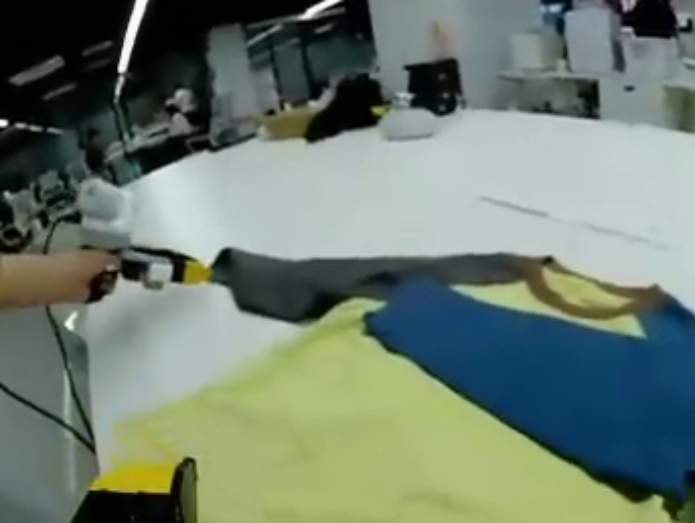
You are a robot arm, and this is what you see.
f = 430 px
Give me the range from the camera to the surface at (x=616, y=29).
1.882 m
The surface at (x=637, y=335) — depth?
0.280 m
Determine the distance from the surface at (x=572, y=226) to the surface at (x=616, y=29).
2.298 m
Looking at this photo, would you say the surface at (x=548, y=41) is nearer to the camera than the surface at (x=209, y=191)?
nope
i need the depth for the surface at (x=323, y=226)
0.653 m
